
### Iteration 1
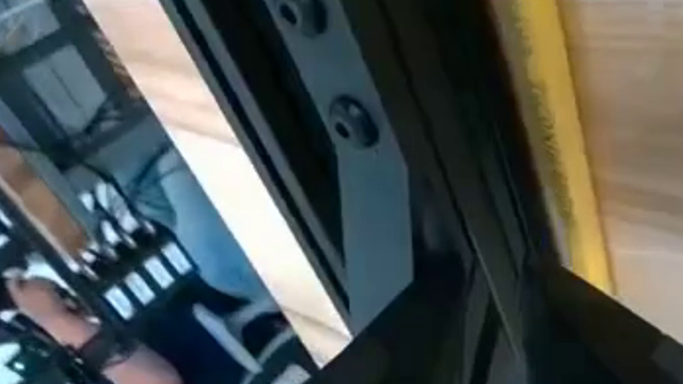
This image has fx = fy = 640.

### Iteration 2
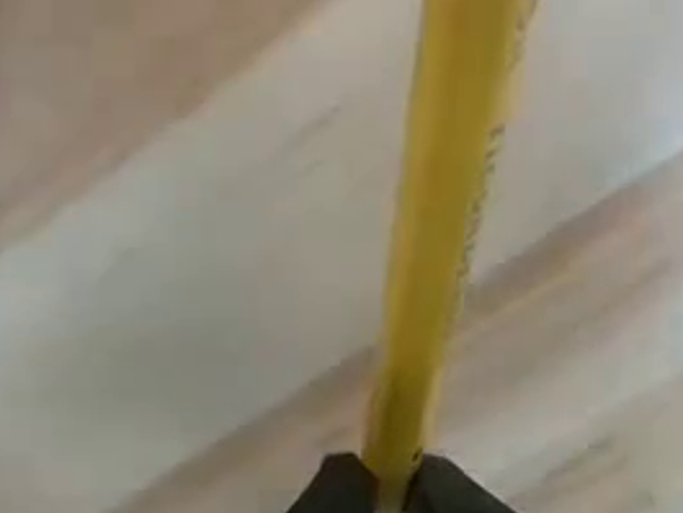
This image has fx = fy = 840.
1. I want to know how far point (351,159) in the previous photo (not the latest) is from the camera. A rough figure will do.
0.11 metres
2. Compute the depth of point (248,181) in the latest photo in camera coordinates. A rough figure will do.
0.10 metres
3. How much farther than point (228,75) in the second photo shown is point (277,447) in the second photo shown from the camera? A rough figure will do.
0.05 metres
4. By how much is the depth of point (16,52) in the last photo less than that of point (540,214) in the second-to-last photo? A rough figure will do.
0.04 metres
